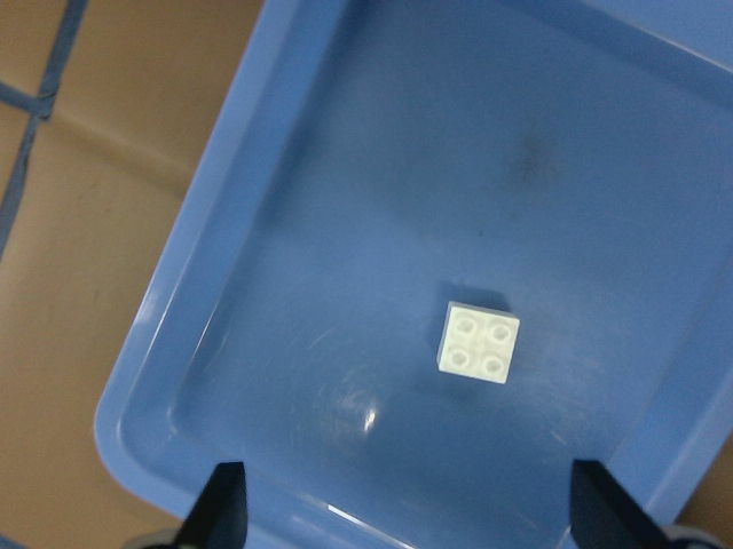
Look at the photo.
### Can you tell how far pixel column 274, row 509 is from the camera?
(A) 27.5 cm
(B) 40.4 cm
A

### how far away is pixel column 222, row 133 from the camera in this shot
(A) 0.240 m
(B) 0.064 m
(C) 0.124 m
A

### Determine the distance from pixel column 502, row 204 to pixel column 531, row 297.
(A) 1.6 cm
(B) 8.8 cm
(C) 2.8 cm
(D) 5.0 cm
D

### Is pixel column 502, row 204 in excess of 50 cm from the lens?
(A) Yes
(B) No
B

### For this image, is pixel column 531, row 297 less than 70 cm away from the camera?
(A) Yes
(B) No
A

